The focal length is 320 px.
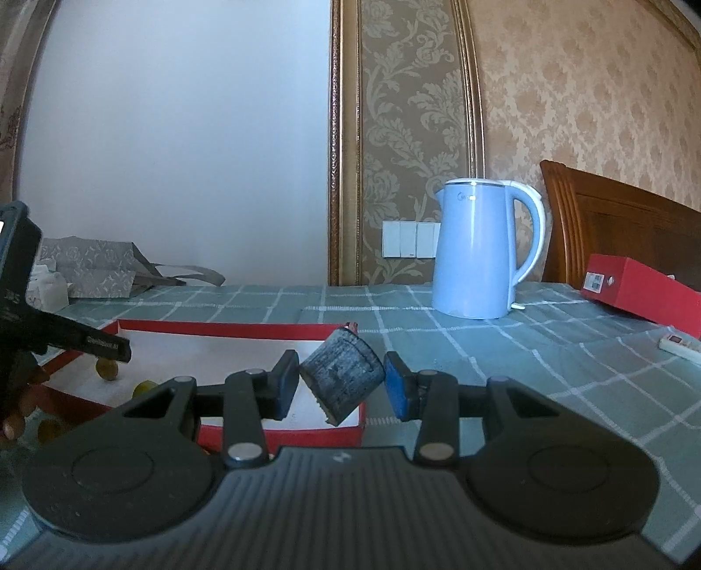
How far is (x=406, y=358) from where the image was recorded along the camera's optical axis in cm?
37.1

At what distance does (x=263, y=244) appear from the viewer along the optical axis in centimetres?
86.4

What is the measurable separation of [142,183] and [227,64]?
42.9 centimetres

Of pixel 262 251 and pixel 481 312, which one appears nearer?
pixel 481 312

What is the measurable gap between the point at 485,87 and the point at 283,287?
2.641 feet

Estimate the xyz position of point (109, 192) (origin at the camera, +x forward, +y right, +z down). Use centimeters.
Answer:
(80.5, -72.0, -26.8)

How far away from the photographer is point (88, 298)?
0.54 m

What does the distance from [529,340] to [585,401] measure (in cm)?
16.2

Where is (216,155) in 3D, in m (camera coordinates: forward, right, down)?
(0.814, -0.343, -0.340)

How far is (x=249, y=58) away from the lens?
2.508 ft

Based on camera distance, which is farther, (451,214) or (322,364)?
(451,214)

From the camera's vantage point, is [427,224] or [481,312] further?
[427,224]

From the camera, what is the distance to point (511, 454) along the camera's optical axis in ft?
0.17

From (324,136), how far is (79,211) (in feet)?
2.74

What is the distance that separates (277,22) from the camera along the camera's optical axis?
74.3cm

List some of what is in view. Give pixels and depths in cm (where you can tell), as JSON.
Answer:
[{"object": "blue kettle", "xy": [478, 250], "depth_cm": 50.0}, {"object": "white remote", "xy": [681, 344]}, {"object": "fruits", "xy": [107, 368], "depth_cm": 26.4}]

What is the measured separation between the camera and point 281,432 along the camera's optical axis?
0.19 meters

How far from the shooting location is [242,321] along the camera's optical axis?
19.29 inches
